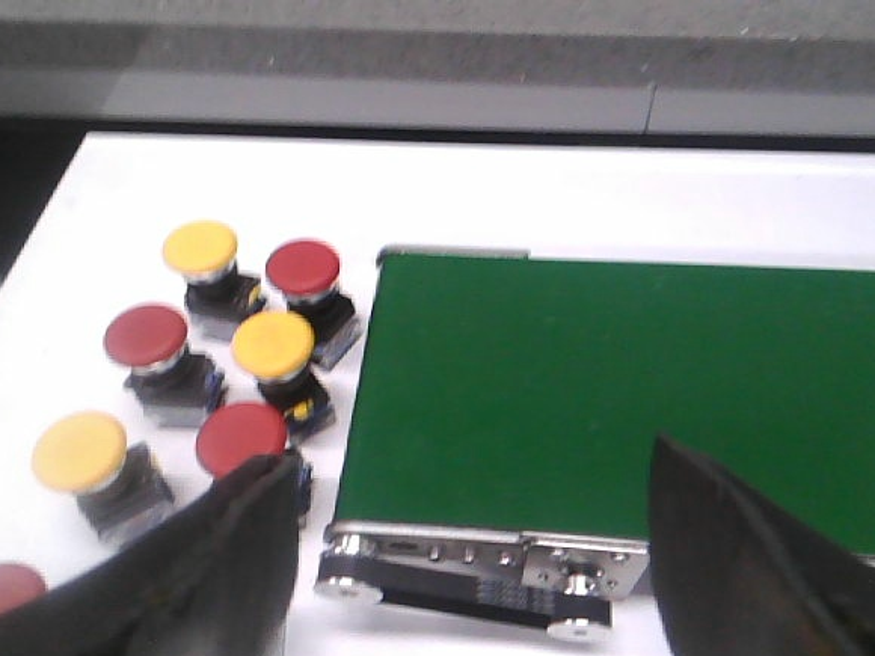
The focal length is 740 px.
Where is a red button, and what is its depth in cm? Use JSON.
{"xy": [147, 335], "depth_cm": 35.0}
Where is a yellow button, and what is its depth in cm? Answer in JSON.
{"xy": [80, 451], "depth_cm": 31.5}
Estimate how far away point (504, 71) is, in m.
0.49
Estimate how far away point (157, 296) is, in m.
0.46
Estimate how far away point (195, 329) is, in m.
0.44
